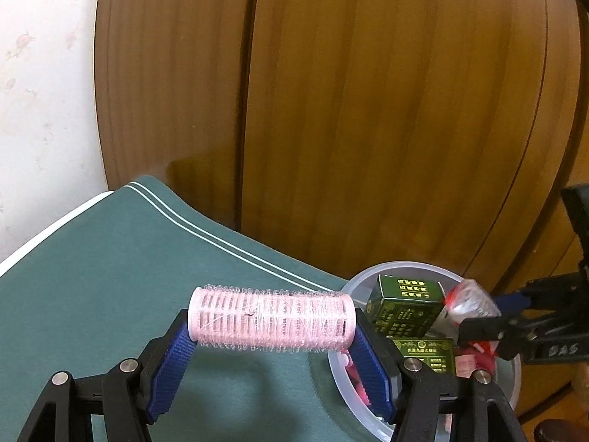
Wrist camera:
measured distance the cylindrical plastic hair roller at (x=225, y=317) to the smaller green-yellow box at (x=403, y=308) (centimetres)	15
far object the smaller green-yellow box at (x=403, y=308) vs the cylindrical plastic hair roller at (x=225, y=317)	smaller green-yellow box
